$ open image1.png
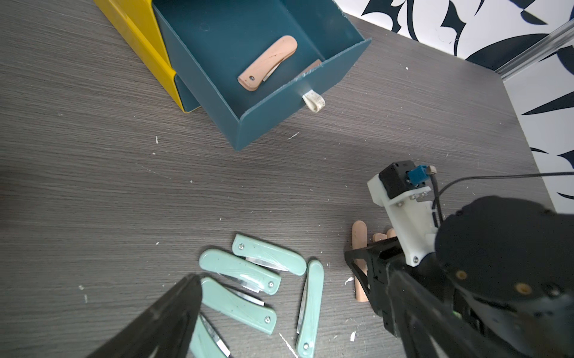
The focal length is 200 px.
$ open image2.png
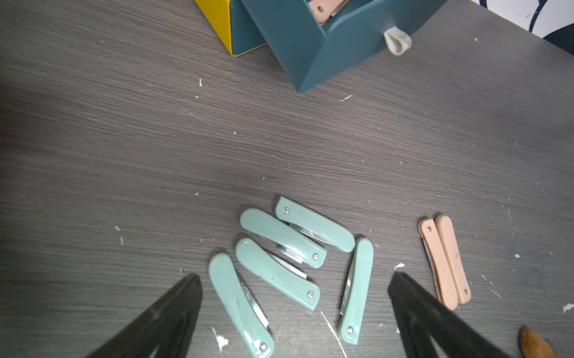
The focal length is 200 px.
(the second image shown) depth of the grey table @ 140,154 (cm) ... 19
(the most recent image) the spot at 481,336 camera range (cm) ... 6
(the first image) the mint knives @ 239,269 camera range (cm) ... 23
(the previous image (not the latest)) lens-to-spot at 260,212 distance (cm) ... 27
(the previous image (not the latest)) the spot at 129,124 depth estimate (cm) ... 25
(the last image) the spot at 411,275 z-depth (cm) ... 25
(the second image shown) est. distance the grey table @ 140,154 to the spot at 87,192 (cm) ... 5
